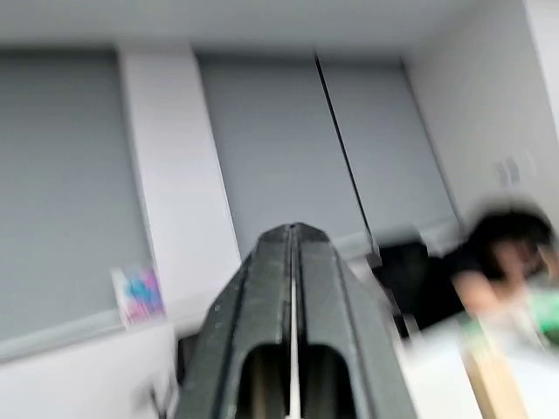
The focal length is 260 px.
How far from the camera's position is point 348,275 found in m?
0.07

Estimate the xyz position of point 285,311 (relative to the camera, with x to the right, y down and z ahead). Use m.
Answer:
(0.001, 0.020, 0.061)

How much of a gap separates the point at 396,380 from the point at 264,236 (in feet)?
0.16

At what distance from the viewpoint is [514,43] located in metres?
1.70

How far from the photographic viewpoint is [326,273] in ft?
0.21

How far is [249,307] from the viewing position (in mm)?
62

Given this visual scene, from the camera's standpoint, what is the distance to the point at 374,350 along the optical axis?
2.19 inches

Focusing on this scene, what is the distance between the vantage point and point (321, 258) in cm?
6.9

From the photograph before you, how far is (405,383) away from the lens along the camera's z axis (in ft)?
0.17

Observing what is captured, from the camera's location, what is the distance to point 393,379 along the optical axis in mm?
51

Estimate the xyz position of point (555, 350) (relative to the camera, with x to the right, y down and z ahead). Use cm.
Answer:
(66.3, 30.8, 62.5)

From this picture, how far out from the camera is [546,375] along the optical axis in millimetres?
555

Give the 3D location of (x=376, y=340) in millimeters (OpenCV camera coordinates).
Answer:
(20, 25, 57)
